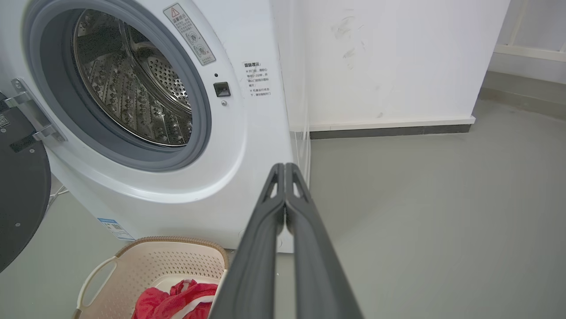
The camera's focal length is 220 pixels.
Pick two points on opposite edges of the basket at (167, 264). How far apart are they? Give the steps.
True size ≈ 30.2 cm
Opposite edges: (76, 301), (218, 245)
Size in the image = √((218 - 76)² + (301 - 245)²) = 153 px
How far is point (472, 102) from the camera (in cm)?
82.1
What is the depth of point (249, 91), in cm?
31.7
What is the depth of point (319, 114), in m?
0.974
